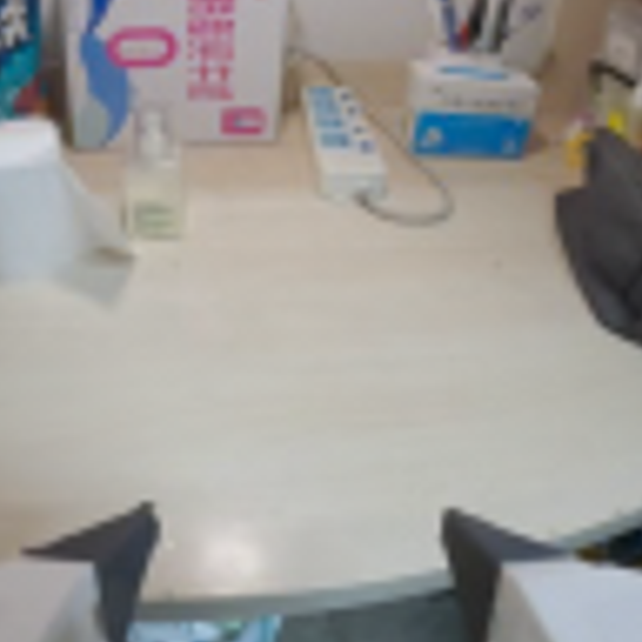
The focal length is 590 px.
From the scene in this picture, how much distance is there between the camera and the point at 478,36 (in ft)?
1.957

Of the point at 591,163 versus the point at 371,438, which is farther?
the point at 591,163

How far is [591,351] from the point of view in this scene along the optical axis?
432 mm

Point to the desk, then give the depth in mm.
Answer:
(310, 404), 371 mm

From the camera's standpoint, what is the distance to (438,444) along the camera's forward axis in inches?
14.12

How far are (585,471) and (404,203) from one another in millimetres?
312

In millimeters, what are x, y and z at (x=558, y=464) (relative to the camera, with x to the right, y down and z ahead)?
(154, 97, 353)

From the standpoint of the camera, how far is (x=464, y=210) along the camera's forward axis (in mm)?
559

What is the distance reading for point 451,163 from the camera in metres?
0.630

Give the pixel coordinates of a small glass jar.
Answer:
(150, 183)

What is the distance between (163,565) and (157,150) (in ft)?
0.986

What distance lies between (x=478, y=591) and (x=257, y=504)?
21.2 cm

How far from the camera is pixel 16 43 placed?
0.464m

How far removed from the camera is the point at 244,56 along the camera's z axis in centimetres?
53.2

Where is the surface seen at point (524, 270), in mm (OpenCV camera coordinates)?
(182, -41, 498)

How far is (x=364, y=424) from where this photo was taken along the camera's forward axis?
364mm

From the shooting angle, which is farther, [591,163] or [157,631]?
[157,631]

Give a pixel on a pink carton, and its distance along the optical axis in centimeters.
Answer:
[177,10], 48.4 centimeters

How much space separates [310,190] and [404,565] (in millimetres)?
370
